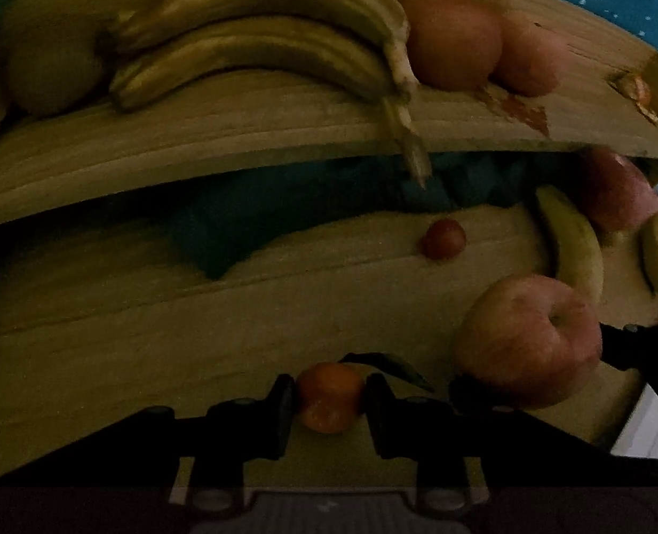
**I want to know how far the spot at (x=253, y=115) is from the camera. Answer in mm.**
178 mm or so.

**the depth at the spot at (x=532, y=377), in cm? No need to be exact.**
Approximately 14 cm.

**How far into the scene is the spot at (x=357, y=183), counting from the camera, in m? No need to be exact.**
The spot at (x=357, y=183) sits about 0.20 m away.

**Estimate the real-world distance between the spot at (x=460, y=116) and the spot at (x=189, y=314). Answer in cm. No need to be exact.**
Just about 19 cm.

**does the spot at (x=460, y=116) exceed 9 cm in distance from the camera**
Yes.

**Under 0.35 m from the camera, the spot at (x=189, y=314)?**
Yes.

